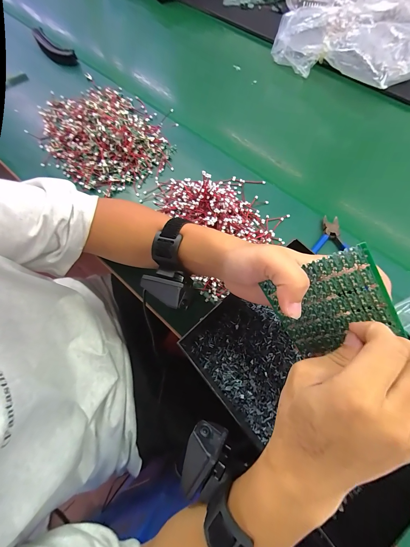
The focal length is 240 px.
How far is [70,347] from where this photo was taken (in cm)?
38.3

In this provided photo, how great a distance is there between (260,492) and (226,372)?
12.3cm

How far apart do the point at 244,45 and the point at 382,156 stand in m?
0.486

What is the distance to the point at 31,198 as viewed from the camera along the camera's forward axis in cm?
26.9

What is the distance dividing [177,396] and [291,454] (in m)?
0.358

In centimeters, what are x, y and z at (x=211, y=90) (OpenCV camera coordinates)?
(2.1, -59.5, 78.1)

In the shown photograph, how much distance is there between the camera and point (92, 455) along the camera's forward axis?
368mm

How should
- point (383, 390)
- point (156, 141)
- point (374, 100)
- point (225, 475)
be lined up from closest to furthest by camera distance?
point (383, 390) < point (225, 475) < point (156, 141) < point (374, 100)

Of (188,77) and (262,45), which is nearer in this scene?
(262,45)

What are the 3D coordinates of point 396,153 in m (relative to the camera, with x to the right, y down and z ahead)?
(0.467, -0.292, 0.588)

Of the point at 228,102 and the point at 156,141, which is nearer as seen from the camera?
the point at 156,141

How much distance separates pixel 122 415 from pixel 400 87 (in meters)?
0.879

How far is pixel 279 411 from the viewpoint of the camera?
179 mm

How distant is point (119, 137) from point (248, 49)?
53.0 centimetres

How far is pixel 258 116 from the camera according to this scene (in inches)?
28.28

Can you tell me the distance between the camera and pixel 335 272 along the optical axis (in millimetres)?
179

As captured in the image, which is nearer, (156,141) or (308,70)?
(156,141)

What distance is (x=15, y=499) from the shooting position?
204mm

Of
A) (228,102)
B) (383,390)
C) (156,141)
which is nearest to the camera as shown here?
(383,390)

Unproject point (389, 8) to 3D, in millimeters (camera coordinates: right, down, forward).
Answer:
(424, -610, 553)

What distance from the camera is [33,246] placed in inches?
10.69

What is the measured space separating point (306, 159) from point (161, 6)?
631mm

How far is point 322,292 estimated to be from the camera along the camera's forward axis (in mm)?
191
